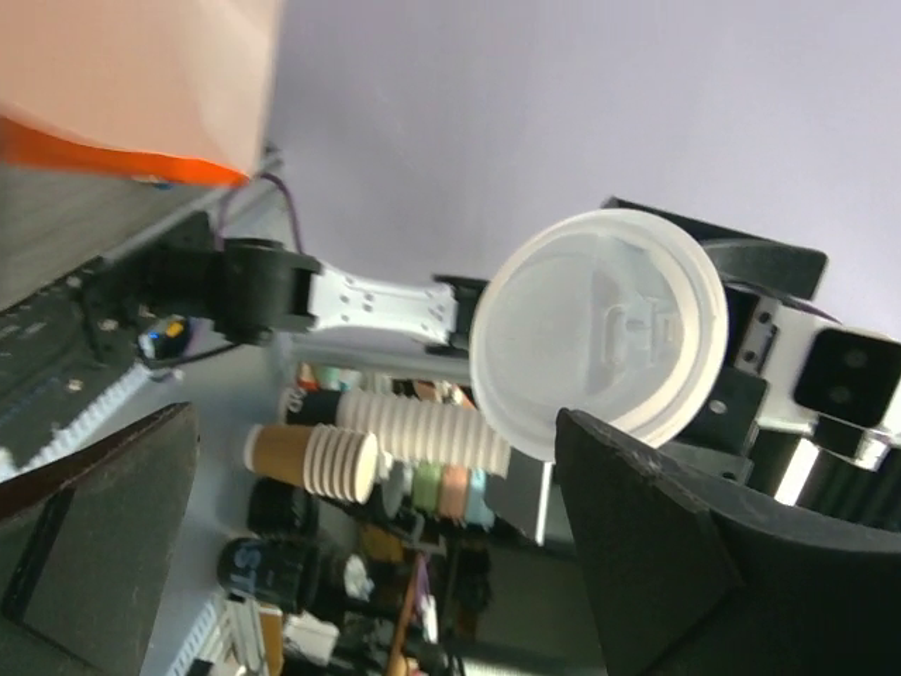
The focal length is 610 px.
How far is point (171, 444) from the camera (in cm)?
12.9
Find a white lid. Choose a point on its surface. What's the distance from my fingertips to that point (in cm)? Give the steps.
Where the fingertips would meet: at (374, 415), depth: about 14.9 cm
White lid: at (601, 313), depth: about 22.0 cm
Ahead = object depth - fingertip depth = 22.0 - 14.9 = 7.1 cm
Right of the fingertips: about 8.1 cm
Down from the fingertips: about -2.8 cm
Total distance = sqrt(ahead^2 + right^2 + down^2) = sqrt(7.1^2 + 8.1^2 + (-2.8)^2) = 11.1 cm
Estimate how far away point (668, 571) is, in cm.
9.1
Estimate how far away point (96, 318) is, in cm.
47.8
